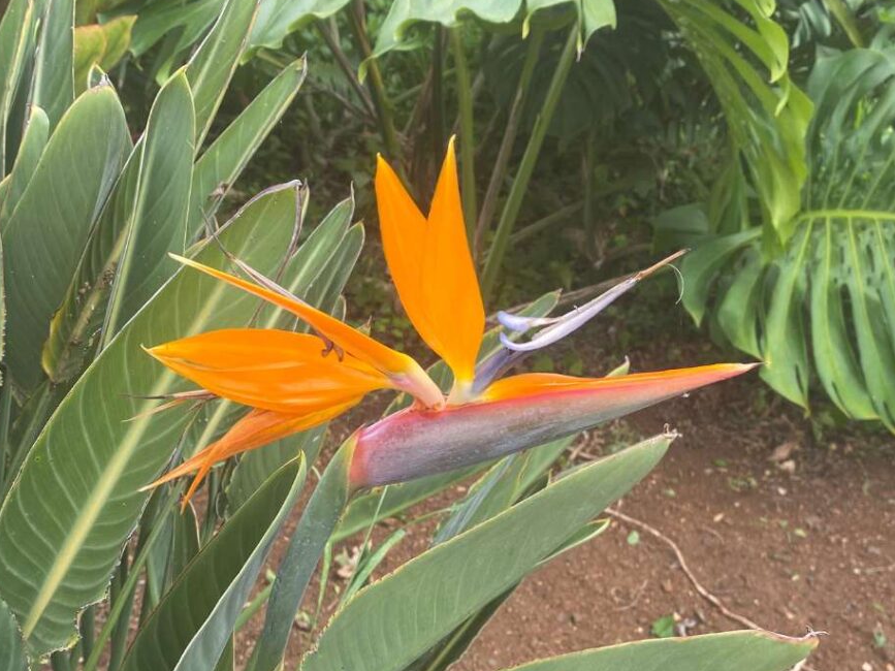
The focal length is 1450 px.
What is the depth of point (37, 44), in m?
0.862
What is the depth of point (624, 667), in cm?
68.7
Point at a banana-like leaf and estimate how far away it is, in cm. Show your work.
Position in the image: (115, 443)
Endpoints: (17, 614), (266, 192)
Span in pixels = √((266 − 17)² + (614 − 192)²) = 490 px
Physical span ≈ 23.5 cm
Depth = focal length × physical span ÷ span in pixels = 1450 × 23.5 ÷ 490 = 69.5 cm
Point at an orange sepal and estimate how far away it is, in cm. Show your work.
Position in the image: (338, 336)
Endpoints: (172, 255), (439, 392)
Span in pixels = √((439 − 172)² + (392 − 255)²) = 300 px
Physical span ≈ 12.6 cm
Depth = focal length × physical span ÷ span in pixels = 1450 × 12.6 ÷ 300 = 60.9 cm
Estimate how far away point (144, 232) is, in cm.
71.8
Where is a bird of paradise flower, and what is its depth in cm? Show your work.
Position in the image: (369, 364)
Endpoints: (165, 364), (748, 364)
Span in pixels = 748 − 165 = 583 px
Physical span ≈ 24.5 cm
Depth = focal length × physical span ÷ span in pixels = 1450 × 24.5 ÷ 583 = 60.9 cm
